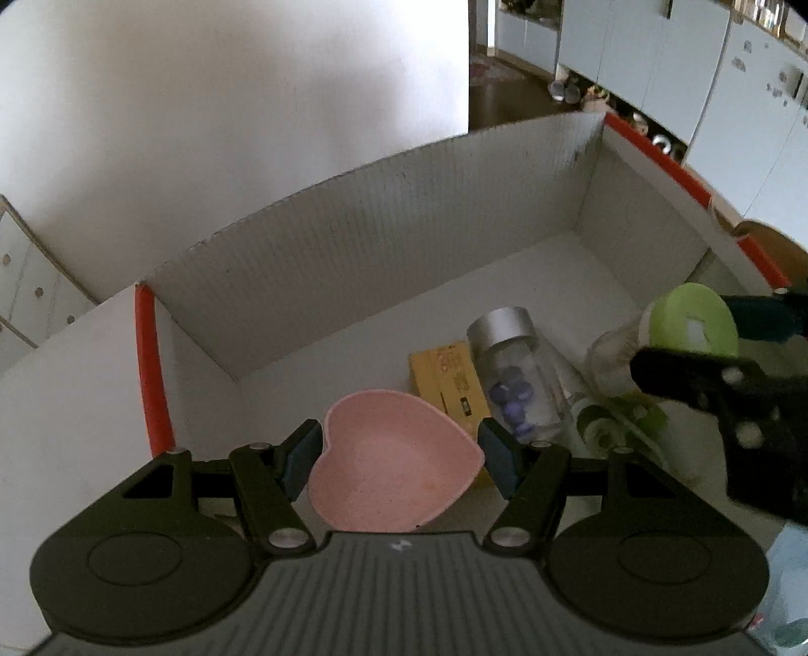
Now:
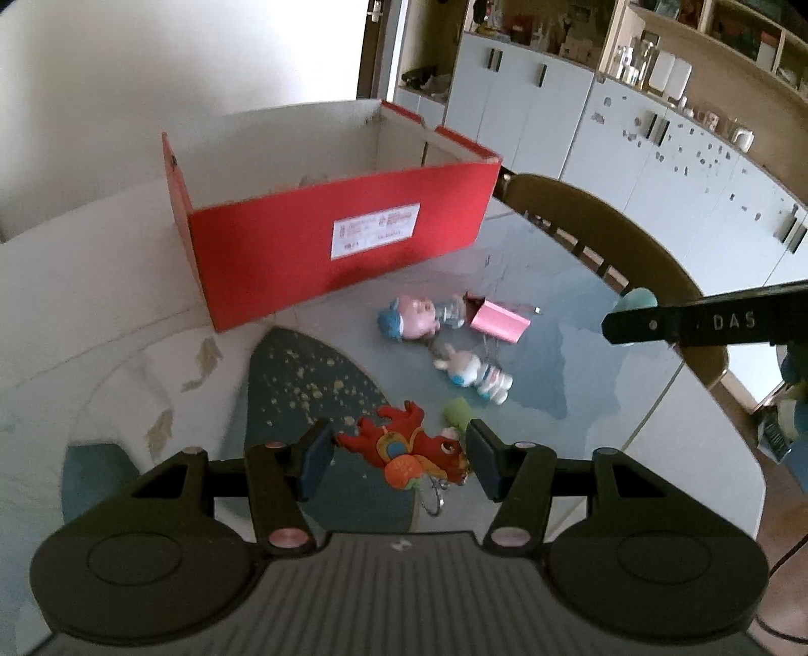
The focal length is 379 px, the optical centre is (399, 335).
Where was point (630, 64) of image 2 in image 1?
[765, 6]
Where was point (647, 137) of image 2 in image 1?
[793, 96]
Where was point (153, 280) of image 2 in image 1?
hidden
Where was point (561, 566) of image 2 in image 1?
on the gripper
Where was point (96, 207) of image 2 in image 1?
[114, 315]
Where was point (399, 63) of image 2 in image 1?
out of view
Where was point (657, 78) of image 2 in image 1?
[795, 26]
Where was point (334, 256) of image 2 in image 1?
hidden
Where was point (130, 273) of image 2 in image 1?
hidden
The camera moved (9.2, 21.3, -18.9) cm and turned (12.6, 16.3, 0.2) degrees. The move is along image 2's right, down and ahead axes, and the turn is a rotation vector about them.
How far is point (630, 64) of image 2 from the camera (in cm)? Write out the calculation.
Match in image 1: (765, 6)
Lens distortion: too large to triangulate
Depth by eye ≈ 132.3 cm
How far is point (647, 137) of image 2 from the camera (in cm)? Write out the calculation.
Match in image 1: (793, 96)
Lens distortion: too large to triangulate
Depth by eye ≈ 134.8 cm
